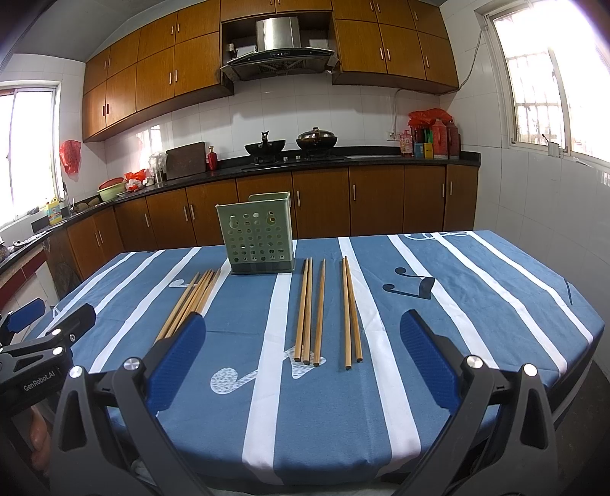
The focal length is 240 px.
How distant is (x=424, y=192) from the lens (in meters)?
1.560

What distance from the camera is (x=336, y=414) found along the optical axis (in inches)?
7.15

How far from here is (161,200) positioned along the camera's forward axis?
1.481 metres

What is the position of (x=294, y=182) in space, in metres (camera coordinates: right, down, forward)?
(-0.060, -0.435, 1.510)

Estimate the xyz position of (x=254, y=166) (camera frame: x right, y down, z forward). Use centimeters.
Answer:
(-36.4, -60.0, 161.3)

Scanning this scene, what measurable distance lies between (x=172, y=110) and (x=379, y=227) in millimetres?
2131

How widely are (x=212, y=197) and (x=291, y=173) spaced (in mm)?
567

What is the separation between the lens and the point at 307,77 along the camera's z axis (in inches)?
66.33

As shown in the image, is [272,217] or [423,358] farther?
[272,217]

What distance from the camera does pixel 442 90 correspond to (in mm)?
1536

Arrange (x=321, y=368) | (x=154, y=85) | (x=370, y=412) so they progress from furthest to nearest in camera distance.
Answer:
(x=154, y=85) → (x=321, y=368) → (x=370, y=412)

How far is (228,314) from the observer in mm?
340

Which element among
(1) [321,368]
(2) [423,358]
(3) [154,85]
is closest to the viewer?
(2) [423,358]

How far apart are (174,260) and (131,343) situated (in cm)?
31.0

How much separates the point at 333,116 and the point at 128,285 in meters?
2.005

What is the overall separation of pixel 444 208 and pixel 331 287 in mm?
1674

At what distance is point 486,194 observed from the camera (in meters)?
1.449

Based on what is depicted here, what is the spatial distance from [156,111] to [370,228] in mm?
2135

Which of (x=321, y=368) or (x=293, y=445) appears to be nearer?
(x=293, y=445)

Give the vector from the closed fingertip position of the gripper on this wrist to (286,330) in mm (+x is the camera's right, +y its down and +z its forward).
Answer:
(-25, 73, 172)

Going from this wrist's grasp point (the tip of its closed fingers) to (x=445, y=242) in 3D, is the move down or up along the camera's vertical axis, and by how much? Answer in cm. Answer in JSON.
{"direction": "up", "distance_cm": 5.1}

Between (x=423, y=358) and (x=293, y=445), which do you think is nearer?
(x=423, y=358)

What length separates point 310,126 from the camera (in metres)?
1.866

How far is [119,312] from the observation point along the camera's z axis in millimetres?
334

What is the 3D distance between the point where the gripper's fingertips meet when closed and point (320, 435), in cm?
13.6

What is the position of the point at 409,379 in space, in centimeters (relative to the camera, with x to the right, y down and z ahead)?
(11.4, 14.1, 20.6)

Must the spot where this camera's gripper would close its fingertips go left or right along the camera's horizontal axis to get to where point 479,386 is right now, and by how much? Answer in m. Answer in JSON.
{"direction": "right", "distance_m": 0.055}
